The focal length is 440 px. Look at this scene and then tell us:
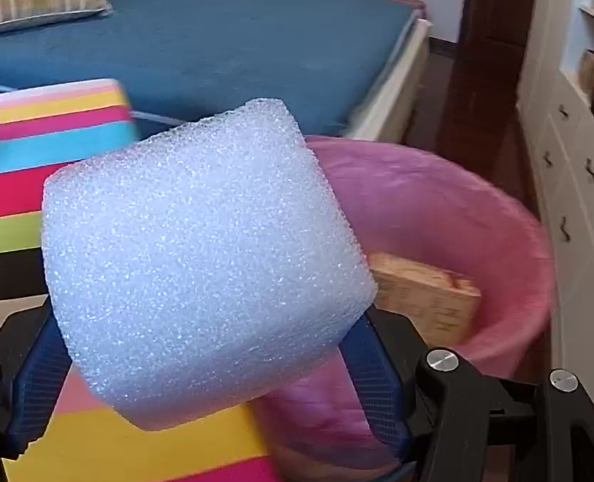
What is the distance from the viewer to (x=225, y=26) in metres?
1.20

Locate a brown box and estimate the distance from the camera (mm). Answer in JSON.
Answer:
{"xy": [424, 299], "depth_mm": 342}

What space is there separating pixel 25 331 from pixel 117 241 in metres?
0.03

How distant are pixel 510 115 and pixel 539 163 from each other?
1.05 metres

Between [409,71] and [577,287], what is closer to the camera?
[577,287]

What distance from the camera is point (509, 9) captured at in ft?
9.74

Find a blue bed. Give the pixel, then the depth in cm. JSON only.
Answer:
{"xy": [206, 49], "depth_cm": 101.1}

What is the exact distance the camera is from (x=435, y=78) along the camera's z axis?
9.769ft

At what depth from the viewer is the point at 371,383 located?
0.09 m

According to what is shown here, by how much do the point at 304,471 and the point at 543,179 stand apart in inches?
67.90

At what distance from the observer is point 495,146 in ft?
7.30

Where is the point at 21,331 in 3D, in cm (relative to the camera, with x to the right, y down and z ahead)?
(-5.7, 2.2, 7.9)

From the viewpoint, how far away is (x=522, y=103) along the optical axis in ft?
7.61

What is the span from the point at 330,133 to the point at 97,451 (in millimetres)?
730

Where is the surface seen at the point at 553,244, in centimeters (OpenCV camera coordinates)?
(87.9, 5.1, 132.4)

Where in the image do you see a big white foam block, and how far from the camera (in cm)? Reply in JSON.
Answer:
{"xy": [206, 256], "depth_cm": 8.2}

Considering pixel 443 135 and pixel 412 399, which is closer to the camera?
pixel 412 399

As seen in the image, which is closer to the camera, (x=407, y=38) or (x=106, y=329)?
(x=106, y=329)

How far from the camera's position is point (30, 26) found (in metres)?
1.10

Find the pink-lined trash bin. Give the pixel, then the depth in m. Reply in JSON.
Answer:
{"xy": [492, 221], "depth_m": 0.342}

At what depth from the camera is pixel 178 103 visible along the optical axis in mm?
806
